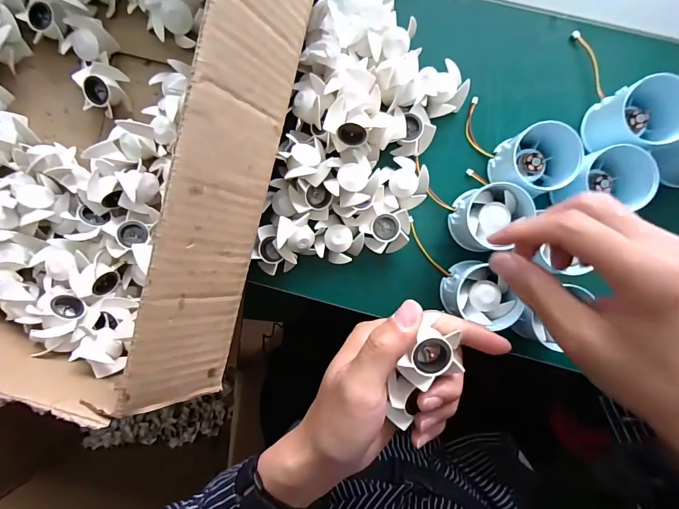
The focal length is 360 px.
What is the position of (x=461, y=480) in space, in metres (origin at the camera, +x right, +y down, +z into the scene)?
(0.145, 0.268, 0.431)

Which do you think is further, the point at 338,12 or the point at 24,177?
the point at 24,177

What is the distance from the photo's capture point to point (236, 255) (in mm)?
269

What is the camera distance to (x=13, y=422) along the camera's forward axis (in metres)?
0.802

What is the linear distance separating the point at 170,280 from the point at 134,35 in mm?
246

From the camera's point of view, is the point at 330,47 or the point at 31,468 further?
the point at 31,468

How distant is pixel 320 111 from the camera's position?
290 millimetres

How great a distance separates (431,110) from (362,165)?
0.084 meters

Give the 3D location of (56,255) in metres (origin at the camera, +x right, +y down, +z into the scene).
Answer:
(-0.236, 0.001, 0.303)

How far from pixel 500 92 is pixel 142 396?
0.368 m

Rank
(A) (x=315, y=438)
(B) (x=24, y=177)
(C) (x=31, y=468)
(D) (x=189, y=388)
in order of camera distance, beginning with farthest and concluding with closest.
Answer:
(C) (x=31, y=468), (B) (x=24, y=177), (D) (x=189, y=388), (A) (x=315, y=438)

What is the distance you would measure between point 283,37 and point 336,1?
0.052m

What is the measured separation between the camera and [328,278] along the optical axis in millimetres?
337

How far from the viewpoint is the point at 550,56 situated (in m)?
0.320

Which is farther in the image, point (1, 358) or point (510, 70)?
point (510, 70)

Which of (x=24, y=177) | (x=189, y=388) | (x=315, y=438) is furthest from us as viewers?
(x=24, y=177)

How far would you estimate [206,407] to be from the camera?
110.7 centimetres

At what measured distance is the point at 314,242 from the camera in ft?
1.055

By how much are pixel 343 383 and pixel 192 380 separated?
4.94 inches

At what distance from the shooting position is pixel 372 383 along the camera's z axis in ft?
0.671

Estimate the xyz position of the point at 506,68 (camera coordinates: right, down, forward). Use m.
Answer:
(0.149, -0.166, 0.324)

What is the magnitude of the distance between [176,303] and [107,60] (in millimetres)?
242

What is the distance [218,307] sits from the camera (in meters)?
0.270
